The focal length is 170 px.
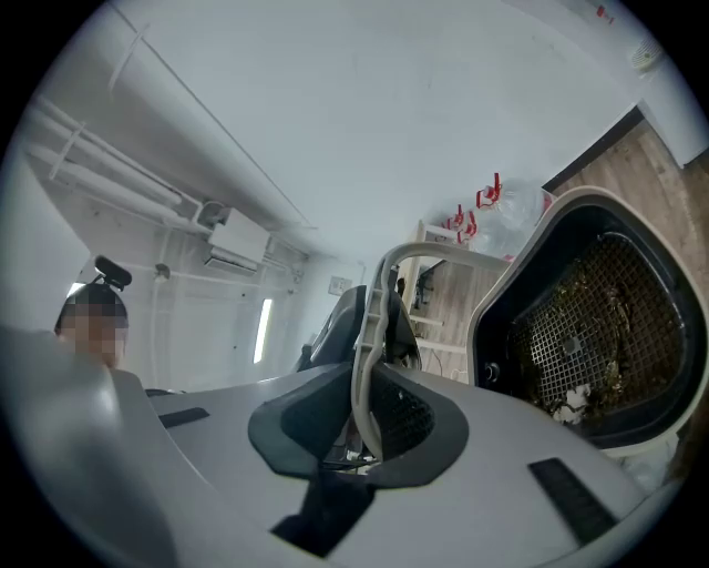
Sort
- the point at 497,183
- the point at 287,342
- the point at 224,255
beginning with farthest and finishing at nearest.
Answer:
1. the point at 287,342
2. the point at 224,255
3. the point at 497,183

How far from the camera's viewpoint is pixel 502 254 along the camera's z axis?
78.5 cm

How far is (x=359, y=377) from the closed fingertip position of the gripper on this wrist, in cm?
1.5

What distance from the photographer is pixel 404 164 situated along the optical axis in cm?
88.6

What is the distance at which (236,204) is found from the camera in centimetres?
179.8

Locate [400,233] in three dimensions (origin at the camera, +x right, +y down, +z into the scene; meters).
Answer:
(0.457, -0.547, 1.818)

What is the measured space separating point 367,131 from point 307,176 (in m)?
0.67

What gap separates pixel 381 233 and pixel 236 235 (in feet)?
5.87

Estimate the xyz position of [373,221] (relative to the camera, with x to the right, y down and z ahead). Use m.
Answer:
(0.146, -0.637, 1.693)

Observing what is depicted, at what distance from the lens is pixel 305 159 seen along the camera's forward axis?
0.99m

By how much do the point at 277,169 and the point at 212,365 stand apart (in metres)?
3.12

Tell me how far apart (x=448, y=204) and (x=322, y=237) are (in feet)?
6.10

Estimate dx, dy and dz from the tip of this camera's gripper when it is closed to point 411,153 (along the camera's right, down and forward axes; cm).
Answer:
(29.9, -78.0, 68.3)

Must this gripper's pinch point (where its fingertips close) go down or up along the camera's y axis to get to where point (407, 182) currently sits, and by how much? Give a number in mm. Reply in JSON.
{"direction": "up", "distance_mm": 739}

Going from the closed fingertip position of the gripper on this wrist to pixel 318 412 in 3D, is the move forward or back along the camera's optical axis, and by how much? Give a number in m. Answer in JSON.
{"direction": "back", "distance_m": 0.037}

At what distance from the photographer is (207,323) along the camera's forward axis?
6.612 feet

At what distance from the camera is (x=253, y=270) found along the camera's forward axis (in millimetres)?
2260

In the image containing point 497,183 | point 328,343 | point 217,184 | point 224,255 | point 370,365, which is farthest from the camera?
point 224,255

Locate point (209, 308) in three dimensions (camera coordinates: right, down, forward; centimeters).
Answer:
(-229.8, 41.5, 203.5)

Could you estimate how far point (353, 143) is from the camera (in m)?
0.81

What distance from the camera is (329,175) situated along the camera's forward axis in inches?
44.96

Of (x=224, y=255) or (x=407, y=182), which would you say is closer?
(x=407, y=182)

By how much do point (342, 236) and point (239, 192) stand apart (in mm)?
1420

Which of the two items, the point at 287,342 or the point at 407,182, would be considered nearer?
the point at 407,182

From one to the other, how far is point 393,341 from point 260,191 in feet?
6.39

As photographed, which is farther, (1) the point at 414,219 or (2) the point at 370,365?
(1) the point at 414,219

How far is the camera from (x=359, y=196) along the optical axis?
1.34 meters
